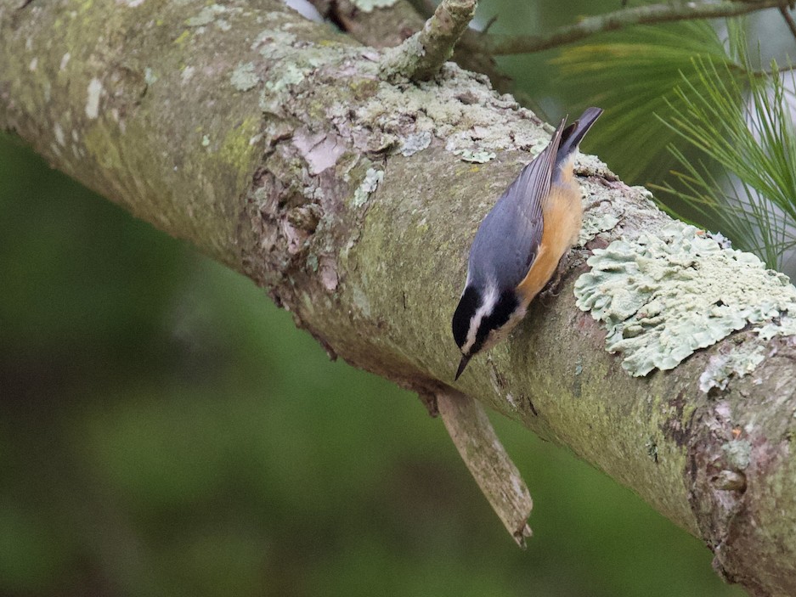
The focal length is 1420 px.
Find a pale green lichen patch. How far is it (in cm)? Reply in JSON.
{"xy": [684, 297], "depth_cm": 44.4}
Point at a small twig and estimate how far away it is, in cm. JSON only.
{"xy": [620, 23], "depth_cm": 65.4}
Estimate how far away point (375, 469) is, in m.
0.810
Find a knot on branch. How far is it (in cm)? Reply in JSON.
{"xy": [430, 41], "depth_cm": 55.4}
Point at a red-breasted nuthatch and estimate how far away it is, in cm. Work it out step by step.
Location: (520, 244)
Edge pixels: (454, 378), (591, 107)
Size in the image = sqrt((591 - 454)**2 + (378 - 107)**2) = 304 px
Actual size ~ 10.9 cm
Distance from the camera = focal length * actual size / size in the image = 1420 * 10.9 / 304 = 50.9 cm
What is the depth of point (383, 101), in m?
0.556
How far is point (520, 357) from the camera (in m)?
0.485
